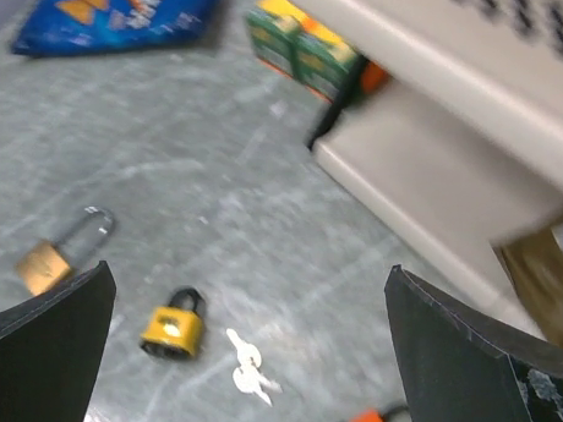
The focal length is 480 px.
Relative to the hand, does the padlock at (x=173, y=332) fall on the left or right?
left

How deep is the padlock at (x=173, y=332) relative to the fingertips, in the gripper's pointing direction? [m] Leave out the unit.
0.116

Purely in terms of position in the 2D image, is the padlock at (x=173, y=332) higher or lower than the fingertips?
lower

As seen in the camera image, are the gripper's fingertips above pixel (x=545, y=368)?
yes

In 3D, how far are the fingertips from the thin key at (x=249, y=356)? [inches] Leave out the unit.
12.1

